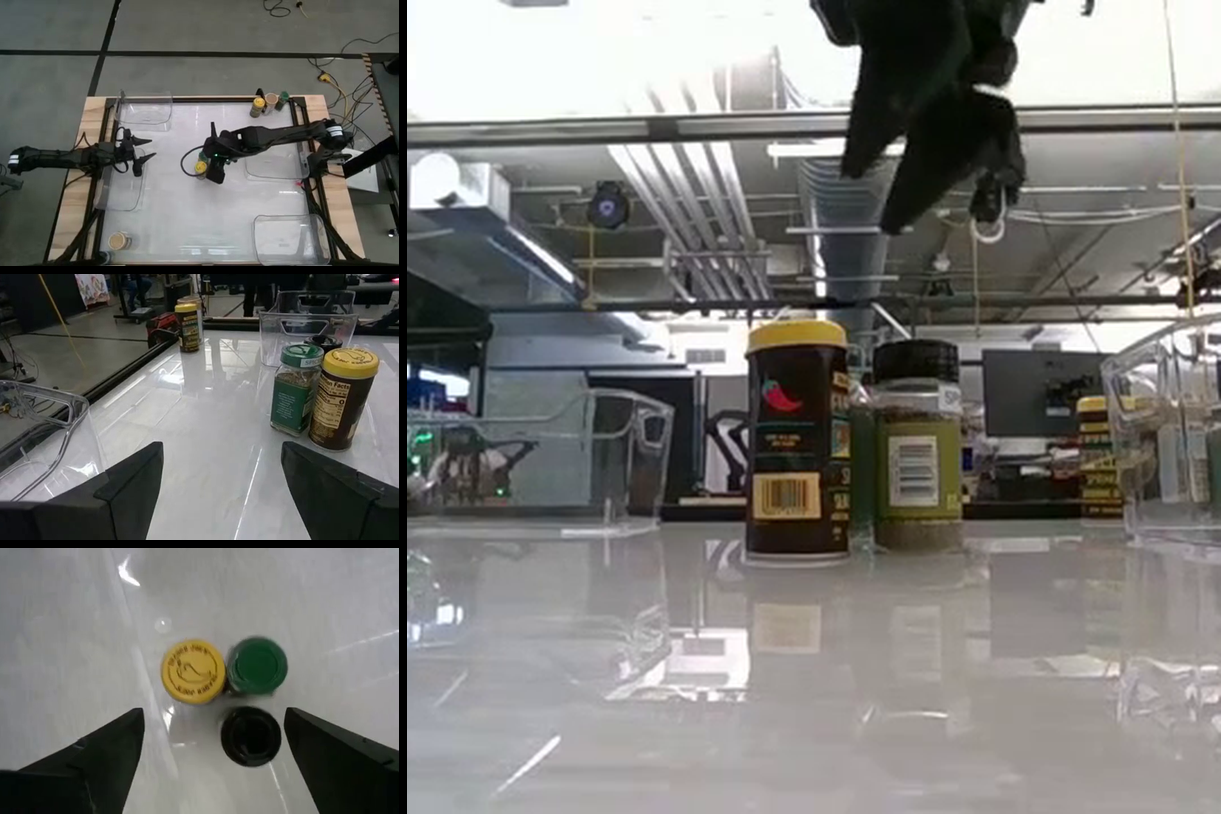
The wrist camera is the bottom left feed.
Q: What's the minimum gripper opening that fits around the green-lidded jar at (256, 665)?
A: about 45 millimetres
Q: How broad is the yellow-lidded jar at (193, 671)?
A: about 49 millimetres
Q: What distance is the black-lidded jar at (250, 735) from the camera at?
A: about 182 millimetres
Q: Quick one: depth of the yellow-lidded jar at (193, 671)?
A: about 182 millimetres
Q: Does the black-lidded jar at (250, 735) measure less than 100 millimetres from side to side? Answer yes or no.
A: yes
